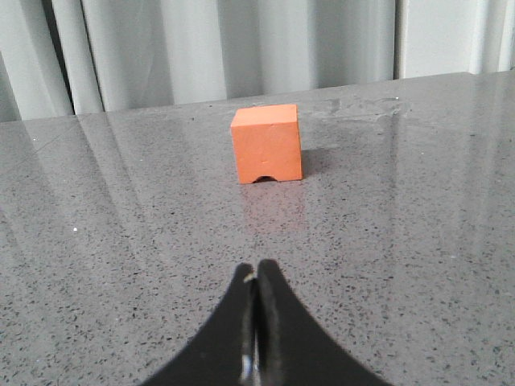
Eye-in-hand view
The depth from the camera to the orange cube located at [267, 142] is 355 millimetres.
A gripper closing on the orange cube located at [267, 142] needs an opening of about 61 millimetres.
